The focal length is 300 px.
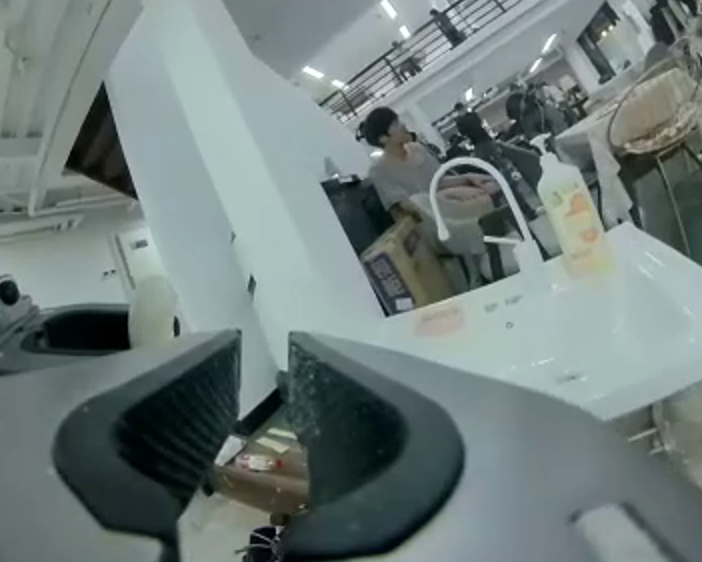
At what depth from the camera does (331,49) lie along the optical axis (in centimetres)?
515.0

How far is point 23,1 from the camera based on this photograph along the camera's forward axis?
492 millimetres

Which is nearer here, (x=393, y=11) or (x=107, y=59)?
(x=107, y=59)

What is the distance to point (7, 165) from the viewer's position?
4.984ft

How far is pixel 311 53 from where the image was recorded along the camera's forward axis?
16.516 ft

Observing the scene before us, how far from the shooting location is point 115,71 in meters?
1.139

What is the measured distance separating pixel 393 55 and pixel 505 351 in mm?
6688

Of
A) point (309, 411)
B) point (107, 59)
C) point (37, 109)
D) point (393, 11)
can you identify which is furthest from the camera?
point (393, 11)

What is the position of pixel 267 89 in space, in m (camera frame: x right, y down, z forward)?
(-0.257, -0.628, 0.835)

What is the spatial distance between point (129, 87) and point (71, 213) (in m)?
2.462

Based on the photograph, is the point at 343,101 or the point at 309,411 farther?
the point at 343,101

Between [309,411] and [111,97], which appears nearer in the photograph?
[309,411]

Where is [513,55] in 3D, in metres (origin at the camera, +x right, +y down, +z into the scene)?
(3.298, -3.819, 4.521)

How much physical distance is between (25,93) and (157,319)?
2.596 meters

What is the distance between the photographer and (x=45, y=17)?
0.670 m

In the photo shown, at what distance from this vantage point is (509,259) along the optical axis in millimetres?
1065

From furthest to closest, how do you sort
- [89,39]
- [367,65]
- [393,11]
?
[367,65], [393,11], [89,39]

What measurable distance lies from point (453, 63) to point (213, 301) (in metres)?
5.901

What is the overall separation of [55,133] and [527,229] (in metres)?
2.811

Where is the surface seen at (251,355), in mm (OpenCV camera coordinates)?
(-527, 426, 1655)

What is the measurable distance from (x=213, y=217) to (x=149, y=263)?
299.2 cm

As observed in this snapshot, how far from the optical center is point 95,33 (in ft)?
2.793

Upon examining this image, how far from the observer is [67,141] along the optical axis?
59.95 inches
